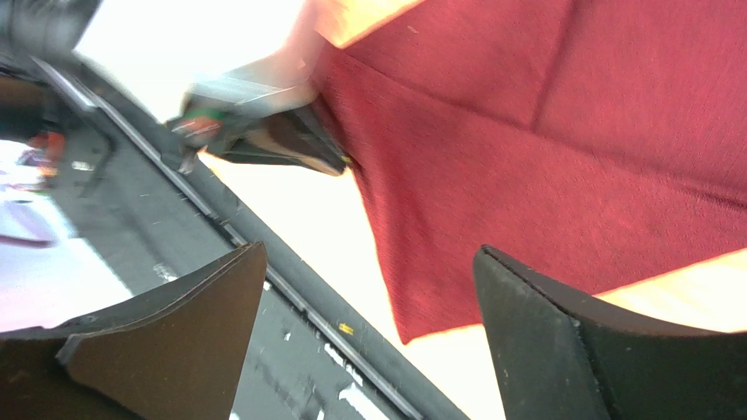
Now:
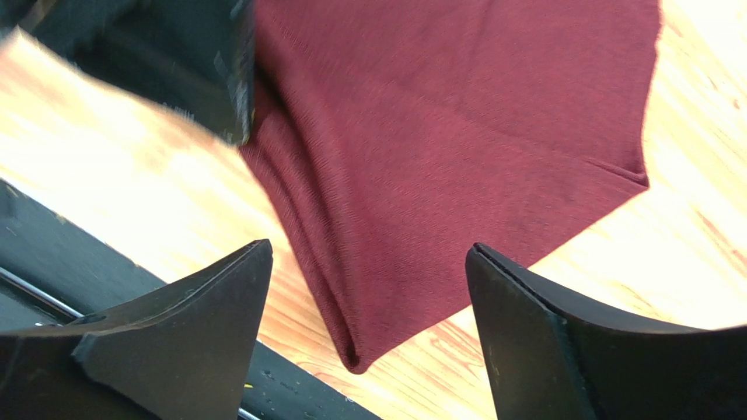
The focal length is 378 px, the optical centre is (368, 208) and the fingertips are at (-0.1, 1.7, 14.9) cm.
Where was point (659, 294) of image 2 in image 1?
out of view
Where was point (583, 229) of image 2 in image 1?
[672, 267]
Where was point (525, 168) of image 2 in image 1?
[604, 189]
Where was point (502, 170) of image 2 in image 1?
[577, 190]
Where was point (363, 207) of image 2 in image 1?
[420, 220]
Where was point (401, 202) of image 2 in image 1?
[462, 214]
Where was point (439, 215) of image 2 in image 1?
[500, 230]
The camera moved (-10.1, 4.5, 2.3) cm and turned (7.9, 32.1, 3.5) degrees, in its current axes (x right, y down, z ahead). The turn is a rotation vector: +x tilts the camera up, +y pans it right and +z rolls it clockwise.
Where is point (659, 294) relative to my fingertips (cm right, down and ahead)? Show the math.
In image 1: out of view, so can't triangulate
Depth ≈ 28.2 cm
Right of the camera ≈ 22.1 cm
Down from the camera ≈ 6.5 cm
Offset = (right, down, depth) - fingertips = (22.1, 6.5, 28.2) - (-0.1, 1.7, 14.9) = (22.2, 4.8, 13.3) cm
If I closed now, would that point be between the fingertips? no
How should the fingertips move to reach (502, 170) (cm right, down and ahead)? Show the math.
In image 1: (577, 190)
Lens distortion: small
Without the rotation = (577, 190) rotated by (-7.9, -32.1, -3.5) degrees = (347, 237)
Parallax in x = 347 - 502 = -155 px
Pixels from centre = 347 - 368 = -21 px
Depth = (focal length * move right - pixels from centre * move ahead) / parallax = (378 * (-10.1) - (-21) * 2.3) / (-155) = (-3817.8 - (-48.3)) / (-155) = -3769.5 / (-155) = 24.3 cm
Right of the camera = (x - centre x) * depth / focal length = (502 - 368) * 24.3 / 378 = 8.6 cm
Down from the camera = (y - centre y) * depth / focal length = (170 - 208) * 24.3 / 378 = -2.4 cm
Offset = (right, down, depth) - fingertips = (8.6, -2.4, 24.3) - (-0.1, 1.7, 14.9) = (8.7, -4.1, 9.4) cm
If I closed now, would that point be between the fingertips? no
